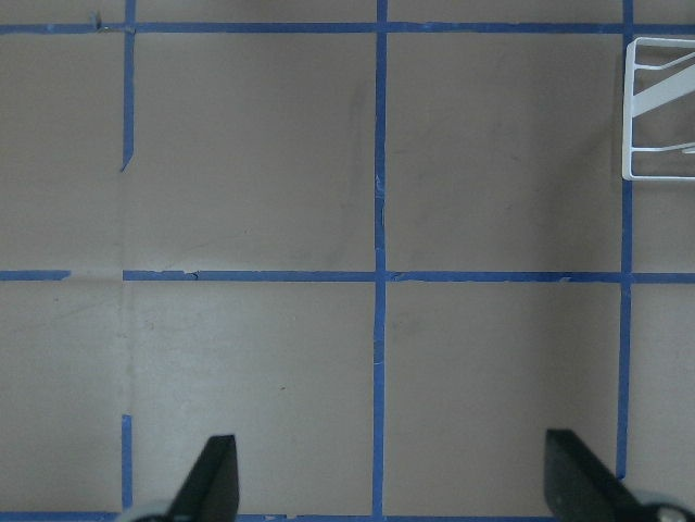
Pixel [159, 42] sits 485 mm from the camera.
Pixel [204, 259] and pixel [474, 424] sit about 306 mm from each other.
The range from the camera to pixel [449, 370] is 489 mm.
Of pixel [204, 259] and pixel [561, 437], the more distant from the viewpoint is pixel [204, 259].
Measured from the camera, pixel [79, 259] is 490 mm away.
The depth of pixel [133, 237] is 489 mm.
